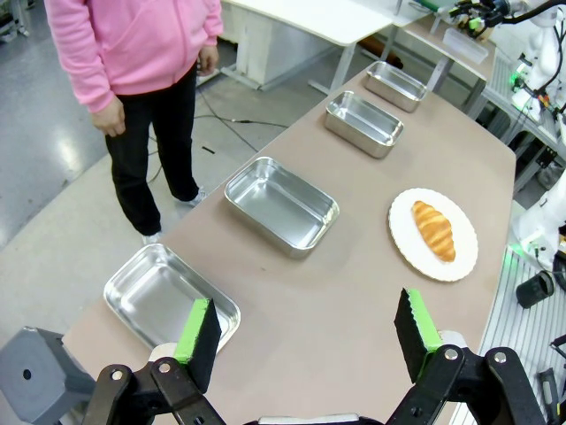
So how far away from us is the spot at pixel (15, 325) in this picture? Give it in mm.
The spot at pixel (15, 325) is at a depth of 1093 millimeters.
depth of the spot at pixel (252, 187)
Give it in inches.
Seen from the camera, the spot at pixel (252, 187) lies at a depth of 23.5 inches.
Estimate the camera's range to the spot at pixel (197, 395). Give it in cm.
The z-distance from the camera to the spot at pixel (197, 395) is 7.8 centimeters.
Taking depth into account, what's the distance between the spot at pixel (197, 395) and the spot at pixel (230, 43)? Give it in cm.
The real-world distance between the spot at pixel (197, 395) and the spot at pixel (230, 43) is approximately 293.5 centimeters.
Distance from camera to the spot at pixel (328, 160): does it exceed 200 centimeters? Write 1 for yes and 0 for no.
0
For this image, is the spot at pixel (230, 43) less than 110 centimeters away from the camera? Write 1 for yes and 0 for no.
0
